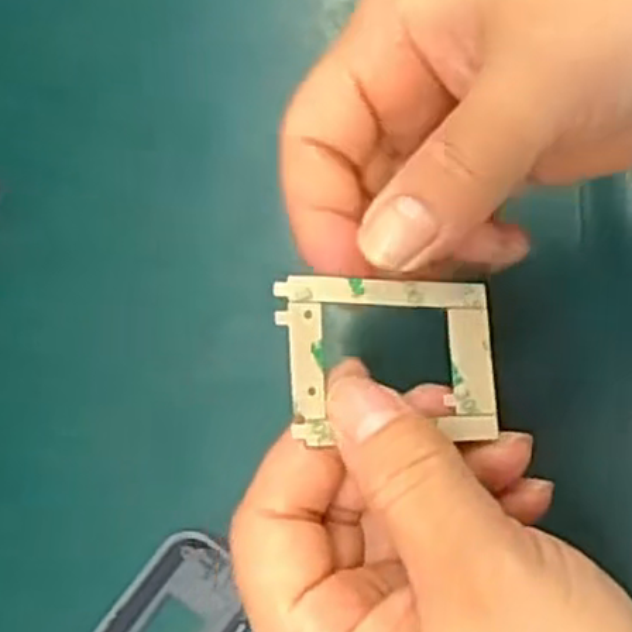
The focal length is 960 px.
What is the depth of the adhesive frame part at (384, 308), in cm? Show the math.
Opposite edges: (288, 362), (494, 362)
Real size ~ 4.9 cm
Size in pixels = 494 - 288 = 206 px
Depth = focal length * real size / size in pixels = 960 * 4.9 / 206 = 22.8 cm
